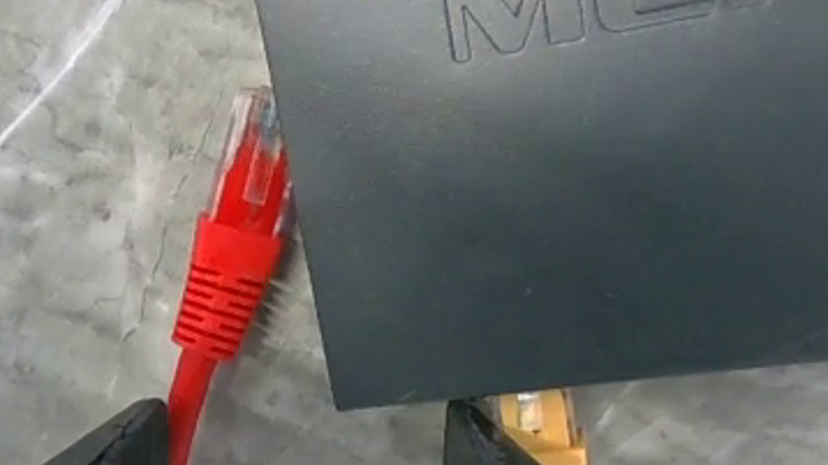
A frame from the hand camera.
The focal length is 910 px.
### If the robot clears objects from left to right in the image, which does it pick first, the switch at <664, 68> or the red plug at <237, 239>?
the red plug

### If you convert top-origin pixel y to y-up coordinates using y' = height - y, which has the larger y', the red plug at <237, 239> or the switch at <664, 68>?
the switch

### If a vertical line is drawn on the image halfway between the red plug at <237, 239> and the switch at <664, 68>, is the red plug at <237, 239> to its right or left?
left

### If you convert top-origin pixel y to y-up coordinates using y' = height - y, which has the larger y', the switch at <664, 68> or the red plug at <237, 239>?
the switch

